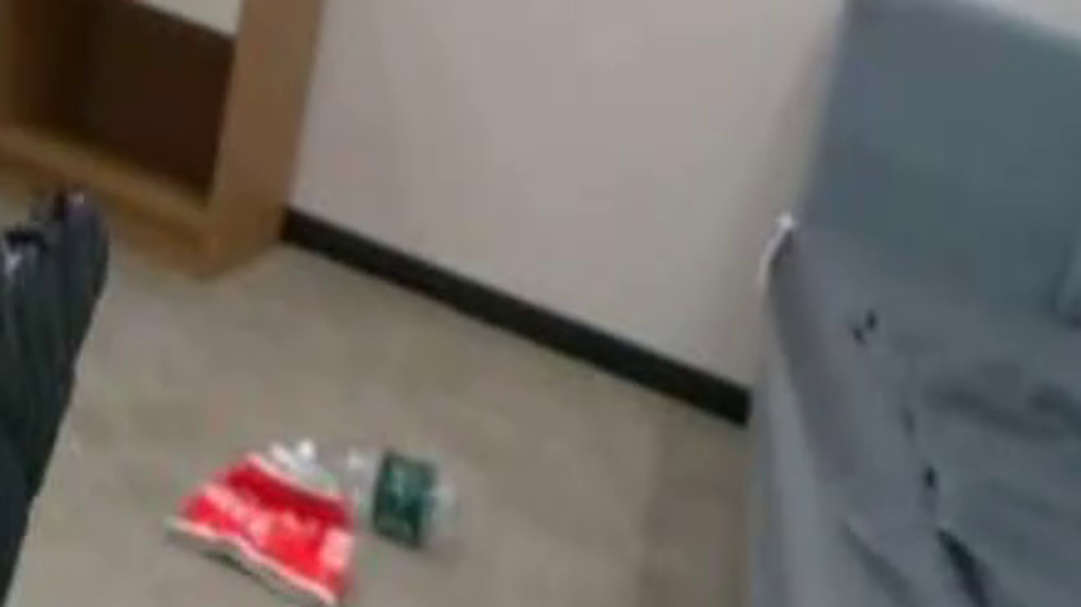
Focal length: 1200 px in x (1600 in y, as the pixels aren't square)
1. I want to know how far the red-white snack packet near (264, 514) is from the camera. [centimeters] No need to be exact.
It's roughly 115 centimeters from the lens.
